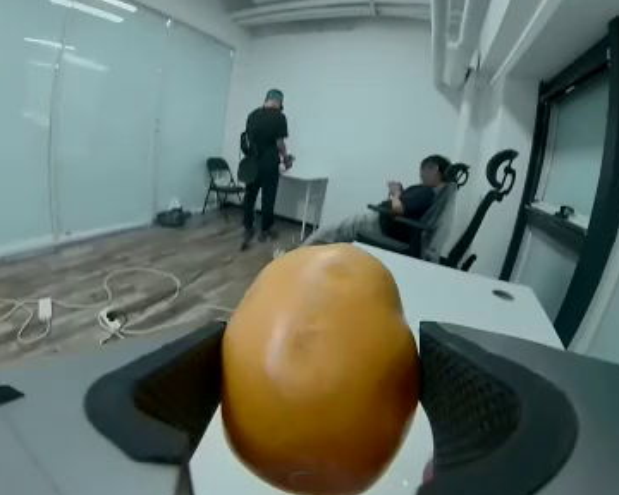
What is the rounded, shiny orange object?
It is an orange fruit that looks like a persimmon or a tomato.
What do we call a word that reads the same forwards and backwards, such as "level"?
A word that reads the same in both directions is called a palindrome.
quick q: the spot at (222, 19) under 2 meters from the cam? Return a boolean.
False
distance camera the food near (320, 368)
(in meters) Leave out the unit.
0.06
Hey, which is nearer the camera, the spot at (318, 14) or the spot at (470, 93)?
spot at (470, 93)
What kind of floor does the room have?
The room has a grey-brown wood-look floor.
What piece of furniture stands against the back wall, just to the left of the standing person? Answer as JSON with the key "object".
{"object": "folding chair"}
What's the depth to the spot at (150, 227) (meters)? Leave out the unit.
2.79
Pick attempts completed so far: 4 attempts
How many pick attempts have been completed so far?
So far, 4 pick attempts have been completed.
